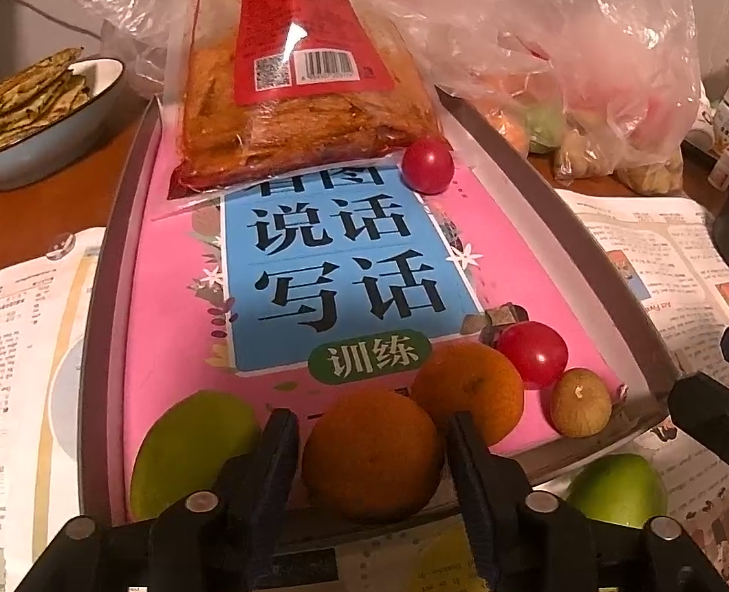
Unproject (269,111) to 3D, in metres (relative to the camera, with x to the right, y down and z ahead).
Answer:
(-0.054, -0.105, 0.222)

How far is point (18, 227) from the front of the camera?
0.736 ft

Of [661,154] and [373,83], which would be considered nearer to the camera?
[373,83]

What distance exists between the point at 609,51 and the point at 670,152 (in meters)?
0.113

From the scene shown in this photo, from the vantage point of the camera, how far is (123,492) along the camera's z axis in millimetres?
122

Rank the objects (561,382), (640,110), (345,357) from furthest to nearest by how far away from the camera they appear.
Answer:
(640,110) → (345,357) → (561,382)

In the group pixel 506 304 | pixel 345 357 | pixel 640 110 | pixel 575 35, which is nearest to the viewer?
pixel 345 357

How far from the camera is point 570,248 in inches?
8.12

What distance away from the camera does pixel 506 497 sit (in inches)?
3.10

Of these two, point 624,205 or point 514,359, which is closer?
point 514,359

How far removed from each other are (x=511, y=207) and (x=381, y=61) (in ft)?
0.414

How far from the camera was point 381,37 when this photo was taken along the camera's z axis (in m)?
0.254

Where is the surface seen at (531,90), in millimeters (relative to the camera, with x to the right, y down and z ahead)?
(117, -147, 259)

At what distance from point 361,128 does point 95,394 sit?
19.9 centimetres

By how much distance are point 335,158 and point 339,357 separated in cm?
13.2

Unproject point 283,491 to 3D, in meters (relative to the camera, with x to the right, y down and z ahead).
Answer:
(-0.019, 0.046, 0.091)

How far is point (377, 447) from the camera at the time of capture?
4.24 inches

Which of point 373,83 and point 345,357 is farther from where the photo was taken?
point 373,83

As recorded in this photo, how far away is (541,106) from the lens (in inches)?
10.75

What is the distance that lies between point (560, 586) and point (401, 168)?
0.252 meters

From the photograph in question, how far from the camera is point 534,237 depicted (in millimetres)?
228

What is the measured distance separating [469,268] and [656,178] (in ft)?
0.767

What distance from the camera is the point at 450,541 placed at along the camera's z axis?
0.441 ft
